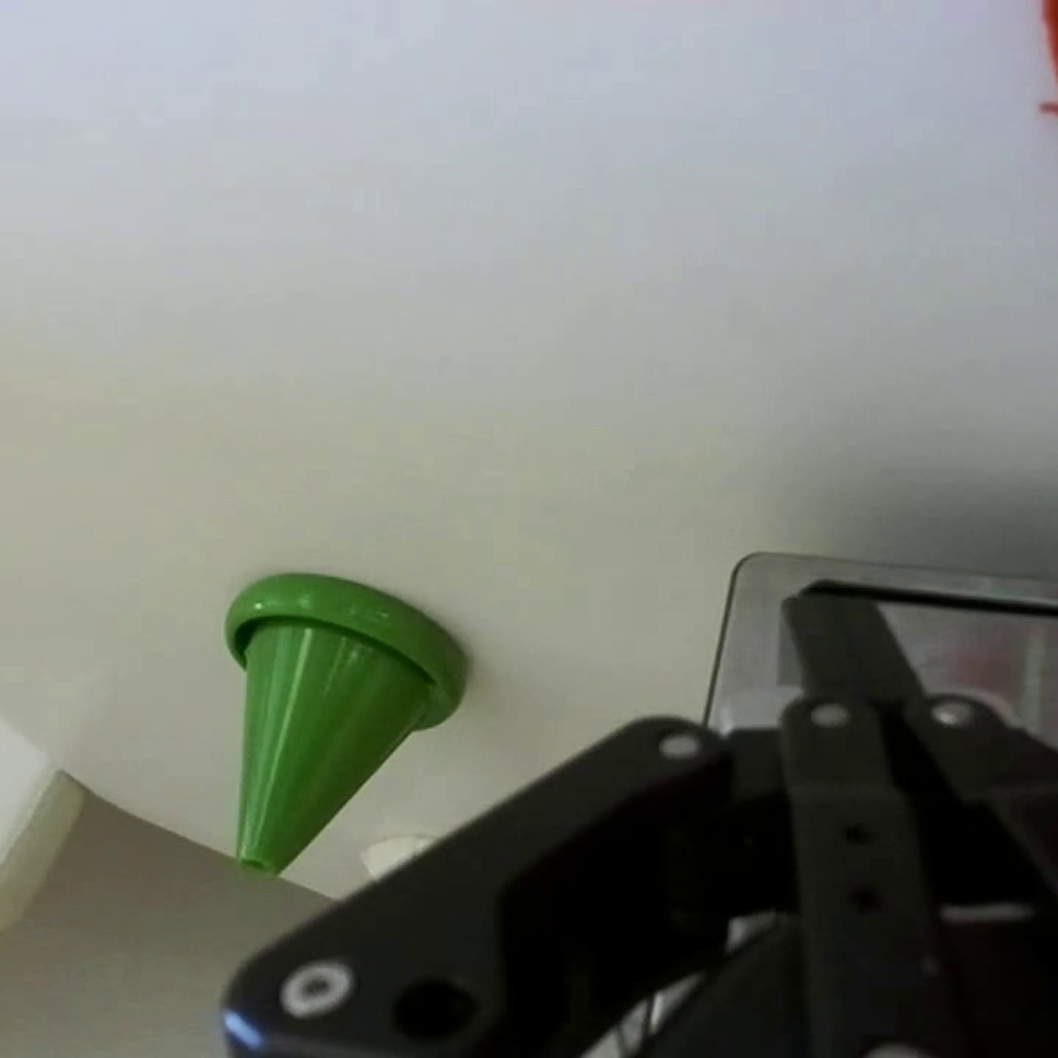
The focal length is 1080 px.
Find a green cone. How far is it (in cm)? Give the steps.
Position in the image: (350, 659)
Endpoints: (226, 622), (370, 775)
Size in pixels = sqrt((370 - 226)**2 + (775 - 622)**2) = 210 px
Real size ~ 5.9 cm
Distance from the camera = focal length * real size / size in pixels = 1080 * 5.9 / 210 = 30.3 cm
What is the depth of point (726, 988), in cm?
8.8
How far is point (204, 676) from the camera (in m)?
0.361
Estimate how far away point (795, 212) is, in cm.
16.7
